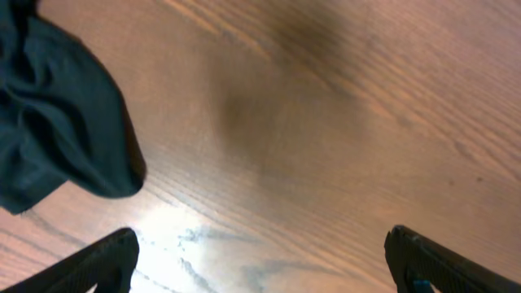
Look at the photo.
Left or right: which way must the jaws travel to line up with the black cloth at (63, 137)?
1: left
2: right
Answer: 1
How far should the end effector advance along its axis to be level with the black cloth at (63, 137)?
1: 28 centimetres
2: 55 centimetres
3: 15 centimetres
4: 7 centimetres
Answer: 3
